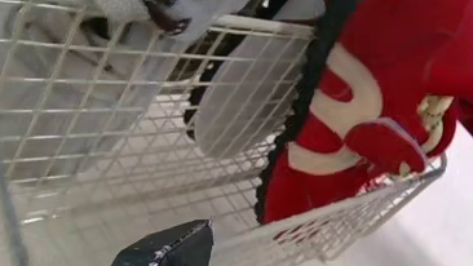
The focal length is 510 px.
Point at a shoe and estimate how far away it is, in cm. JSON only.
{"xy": [410, 39], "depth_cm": 21.1}
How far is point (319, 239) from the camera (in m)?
0.320
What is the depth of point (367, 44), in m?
0.216
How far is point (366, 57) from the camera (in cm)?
21.9
